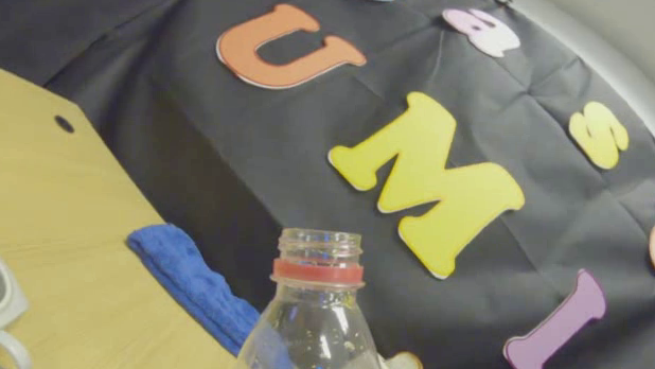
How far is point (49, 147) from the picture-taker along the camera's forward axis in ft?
1.531

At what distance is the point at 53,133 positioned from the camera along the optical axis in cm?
52.5

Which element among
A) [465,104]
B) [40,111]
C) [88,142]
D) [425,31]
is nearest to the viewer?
[40,111]

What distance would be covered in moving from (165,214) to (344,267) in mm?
663

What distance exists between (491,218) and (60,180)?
32.00 inches

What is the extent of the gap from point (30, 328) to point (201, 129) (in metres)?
0.600

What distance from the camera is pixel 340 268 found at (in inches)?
4.09

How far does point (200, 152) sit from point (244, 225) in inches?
8.23

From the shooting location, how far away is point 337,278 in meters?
0.103

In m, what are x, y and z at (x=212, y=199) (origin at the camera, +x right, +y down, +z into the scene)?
(-0.234, 0.029, 0.672)

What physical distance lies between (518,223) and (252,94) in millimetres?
673

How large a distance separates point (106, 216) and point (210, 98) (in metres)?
0.405

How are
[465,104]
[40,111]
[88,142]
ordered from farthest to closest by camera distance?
[465,104] → [88,142] → [40,111]

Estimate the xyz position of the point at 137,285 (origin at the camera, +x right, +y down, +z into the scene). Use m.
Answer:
(-0.246, 0.136, 0.371)

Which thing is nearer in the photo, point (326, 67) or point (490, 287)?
point (490, 287)

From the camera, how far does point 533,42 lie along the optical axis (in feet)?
3.048

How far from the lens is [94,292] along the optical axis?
0.295 metres

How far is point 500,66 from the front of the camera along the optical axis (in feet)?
2.823

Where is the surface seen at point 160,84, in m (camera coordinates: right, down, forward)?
(-0.406, -0.313, 0.763)

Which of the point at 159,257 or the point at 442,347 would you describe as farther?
the point at 442,347

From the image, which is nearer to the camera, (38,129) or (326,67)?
(38,129)

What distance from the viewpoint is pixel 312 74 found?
2.610 feet

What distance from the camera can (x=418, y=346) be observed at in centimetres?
58.3
